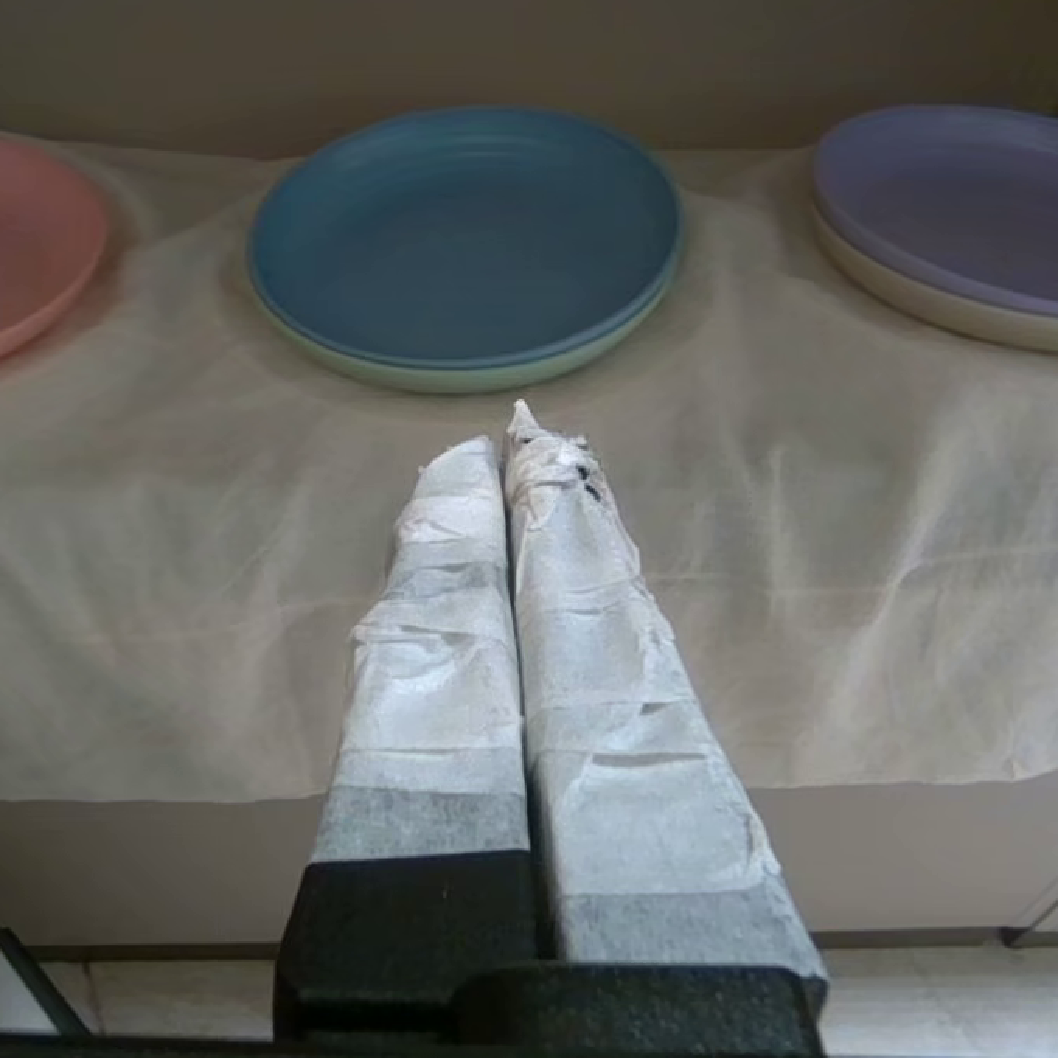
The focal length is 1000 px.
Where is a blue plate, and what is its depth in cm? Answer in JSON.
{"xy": [468, 235], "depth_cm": 47.1}
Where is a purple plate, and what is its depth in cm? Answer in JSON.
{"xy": [1007, 204], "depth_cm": 48.3}
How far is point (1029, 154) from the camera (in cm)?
50.6
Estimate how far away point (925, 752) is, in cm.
48.0
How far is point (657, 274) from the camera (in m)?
0.402
